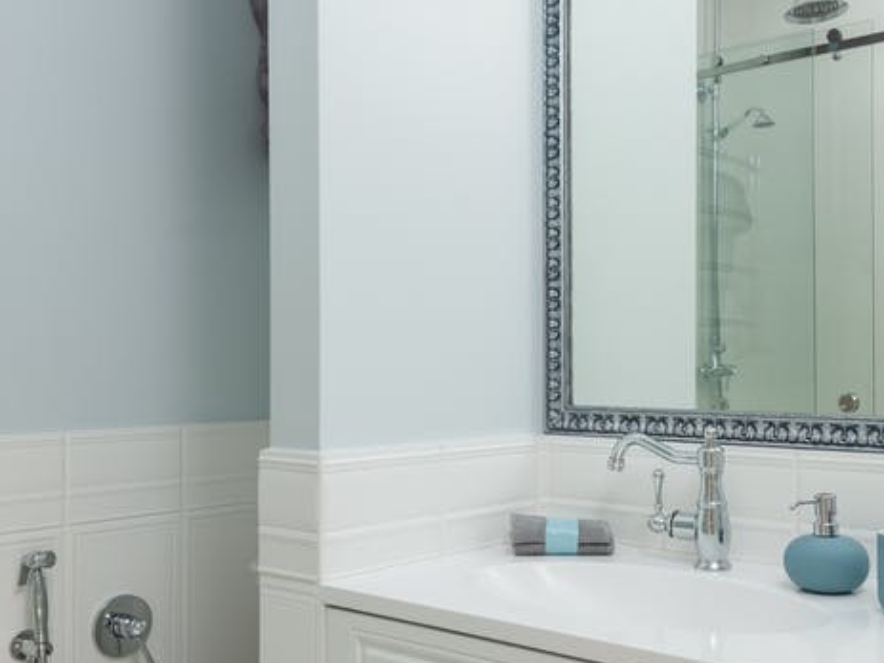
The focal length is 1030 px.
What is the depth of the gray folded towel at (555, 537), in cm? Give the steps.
Endpoints: (509, 535), (614, 535)
True size ≈ 14.9 cm
Size in the image = 614 − 509 = 105 px
Depth = focal length × true size ÷ size in the image = 1030 × 14.9 ÷ 105 = 146.2 cm
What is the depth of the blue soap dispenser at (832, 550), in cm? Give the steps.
Endpoints: (826, 492), (826, 596)
True size ≈ 12.5 cm
Size in the image = 596 − 492 = 104 px
Depth = focal length × true size ÷ size in the image = 1030 × 12.5 ÷ 104 = 123.8 cm
